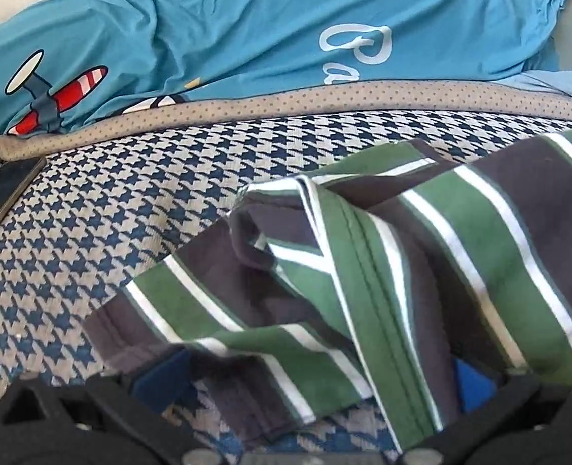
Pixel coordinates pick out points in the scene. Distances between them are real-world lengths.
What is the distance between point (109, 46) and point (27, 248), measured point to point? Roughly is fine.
24 cm

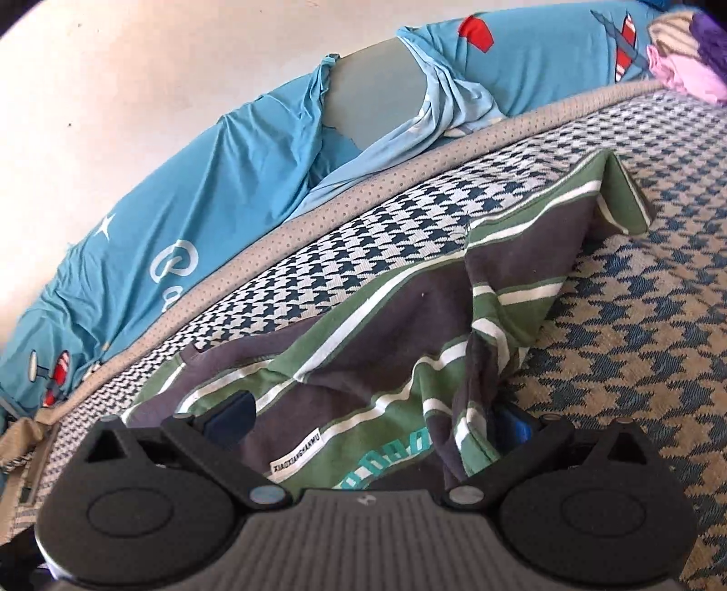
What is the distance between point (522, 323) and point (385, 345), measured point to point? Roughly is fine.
7 cm

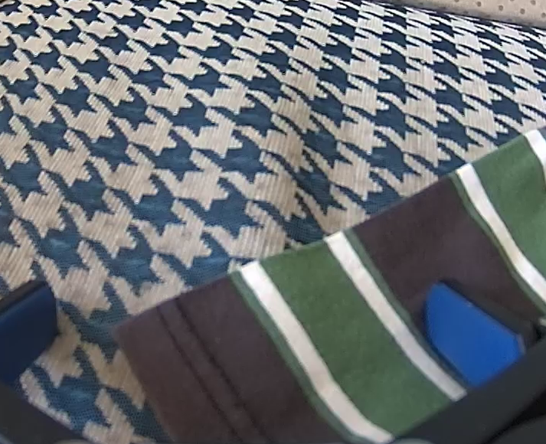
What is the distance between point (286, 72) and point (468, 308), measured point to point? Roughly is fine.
14 cm

